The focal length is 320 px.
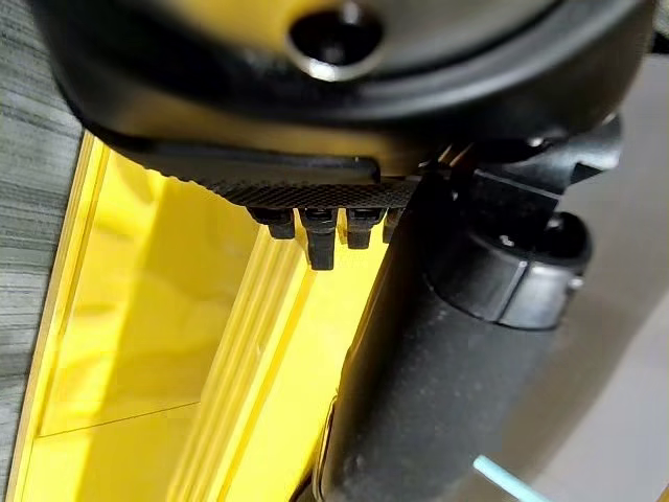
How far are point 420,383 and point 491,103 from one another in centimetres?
5.2

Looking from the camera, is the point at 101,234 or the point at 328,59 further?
the point at 101,234

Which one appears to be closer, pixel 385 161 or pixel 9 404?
pixel 385 161

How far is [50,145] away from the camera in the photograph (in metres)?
0.541

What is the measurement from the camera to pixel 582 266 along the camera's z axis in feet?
0.174

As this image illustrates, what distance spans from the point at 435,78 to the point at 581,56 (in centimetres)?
1.8

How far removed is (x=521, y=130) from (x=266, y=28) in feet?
0.126

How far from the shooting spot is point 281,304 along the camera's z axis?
21.1 cm

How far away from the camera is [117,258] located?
0.491 meters

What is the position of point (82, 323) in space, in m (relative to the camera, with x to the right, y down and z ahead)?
(-0.412, 0.091, 0.490)

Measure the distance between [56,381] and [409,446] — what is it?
647mm

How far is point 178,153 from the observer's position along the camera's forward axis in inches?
2.17

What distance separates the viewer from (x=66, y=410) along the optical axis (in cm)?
52.1

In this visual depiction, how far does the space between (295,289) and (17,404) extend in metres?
0.828

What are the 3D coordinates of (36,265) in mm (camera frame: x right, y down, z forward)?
(-583, 0, 587)

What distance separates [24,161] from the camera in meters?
0.524

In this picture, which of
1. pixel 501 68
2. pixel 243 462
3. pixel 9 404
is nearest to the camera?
pixel 501 68

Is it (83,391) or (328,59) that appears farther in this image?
(83,391)

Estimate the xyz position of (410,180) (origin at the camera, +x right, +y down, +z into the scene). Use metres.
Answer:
(0.014, -0.019, 0.072)

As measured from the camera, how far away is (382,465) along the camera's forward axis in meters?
0.079

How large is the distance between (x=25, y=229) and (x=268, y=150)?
754 mm

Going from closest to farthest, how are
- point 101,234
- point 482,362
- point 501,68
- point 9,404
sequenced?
1. point 501,68
2. point 482,362
3. point 101,234
4. point 9,404

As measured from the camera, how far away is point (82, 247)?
1.501 feet
